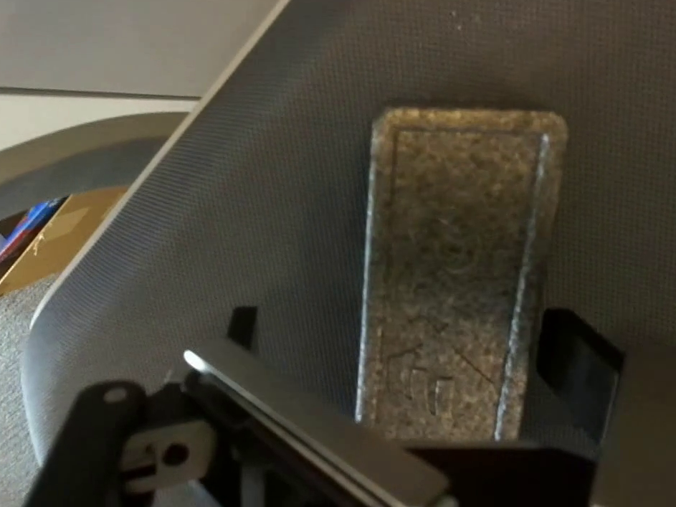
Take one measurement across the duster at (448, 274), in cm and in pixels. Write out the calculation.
Actual size ≈ 5.2 cm
Edges: (363, 269), (543, 281)
Size in the image = sqrt((543 - 363)^2 + (281 - 269)^2) = 180 px
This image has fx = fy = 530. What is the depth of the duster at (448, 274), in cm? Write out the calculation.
Depth = focal length * actual size / size in the image = 530 * 5.2 / 180 = 15.3 cm
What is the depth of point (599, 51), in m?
0.15
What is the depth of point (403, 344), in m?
0.17
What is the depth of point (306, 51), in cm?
16.7
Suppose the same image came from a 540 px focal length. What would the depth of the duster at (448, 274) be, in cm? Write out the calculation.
Depth = focal length * actual size / size in the image = 540 * 5.2 / 180 = 15.6 cm
